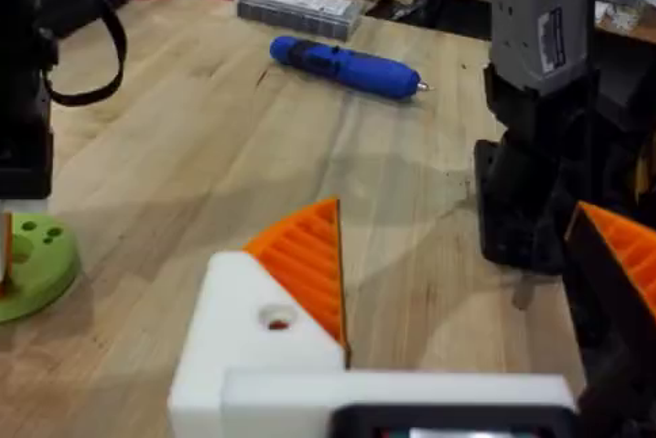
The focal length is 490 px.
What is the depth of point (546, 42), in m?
0.359
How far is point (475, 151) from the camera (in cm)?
56.7
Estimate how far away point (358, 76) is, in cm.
63.6
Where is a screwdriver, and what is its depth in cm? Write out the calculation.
Position in the image: (349, 68)
Endpoints: (343, 84), (352, 50)
Apparent size = √((352 - 343)² + (84 - 50)²) = 35 px
True size ≈ 4.5 cm
Distance from the camera = focal length × true size / apparent size = 490 × 4.5 / 35 = 63.0 cm
